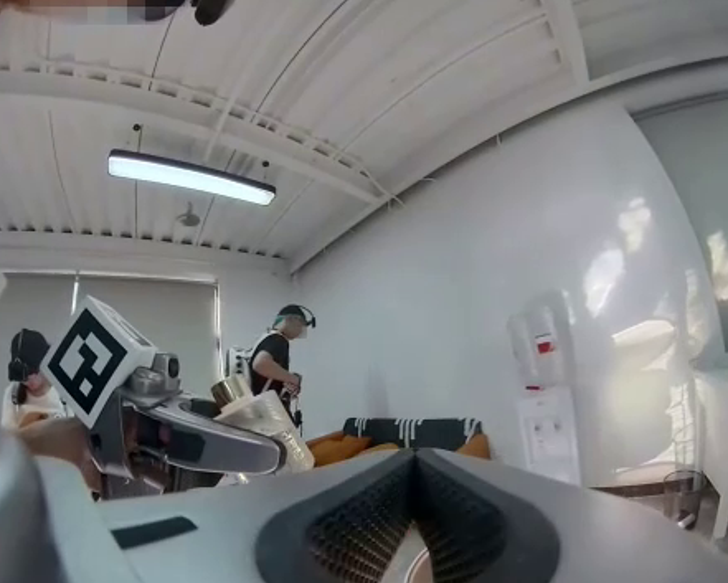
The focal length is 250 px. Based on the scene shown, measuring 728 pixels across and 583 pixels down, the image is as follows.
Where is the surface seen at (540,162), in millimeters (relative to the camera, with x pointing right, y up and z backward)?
(1196, 979, -1433)

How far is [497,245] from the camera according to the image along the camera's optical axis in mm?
1628

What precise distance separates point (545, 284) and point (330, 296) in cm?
234.1

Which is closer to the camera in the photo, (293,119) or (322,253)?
(293,119)

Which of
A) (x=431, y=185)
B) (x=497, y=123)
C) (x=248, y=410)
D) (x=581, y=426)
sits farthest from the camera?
(x=431, y=185)

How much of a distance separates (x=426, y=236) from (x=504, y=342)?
1118mm

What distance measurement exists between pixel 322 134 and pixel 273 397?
6.913ft

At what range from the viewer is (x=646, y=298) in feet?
2.822

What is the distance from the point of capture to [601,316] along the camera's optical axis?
1048 millimetres

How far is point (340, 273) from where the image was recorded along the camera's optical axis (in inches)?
118.12

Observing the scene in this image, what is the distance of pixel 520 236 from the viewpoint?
59.11 inches

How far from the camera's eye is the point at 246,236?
9.982 ft

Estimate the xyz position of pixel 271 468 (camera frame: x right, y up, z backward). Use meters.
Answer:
(-0.067, -0.113, -0.141)

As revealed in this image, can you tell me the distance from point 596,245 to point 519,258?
51.7 centimetres

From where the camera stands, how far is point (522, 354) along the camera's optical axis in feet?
3.903

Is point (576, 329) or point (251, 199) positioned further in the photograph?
point (251, 199)

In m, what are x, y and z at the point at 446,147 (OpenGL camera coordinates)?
(0.613, 1.182, -1.841)

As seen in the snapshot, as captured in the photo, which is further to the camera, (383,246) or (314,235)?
(314,235)

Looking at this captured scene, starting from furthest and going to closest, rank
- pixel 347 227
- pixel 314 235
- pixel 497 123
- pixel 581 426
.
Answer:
pixel 314 235, pixel 347 227, pixel 497 123, pixel 581 426

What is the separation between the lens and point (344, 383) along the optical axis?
2735 mm

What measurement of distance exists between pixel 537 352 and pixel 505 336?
0.383 m

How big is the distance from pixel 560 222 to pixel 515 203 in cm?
35.4

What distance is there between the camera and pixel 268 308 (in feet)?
11.363
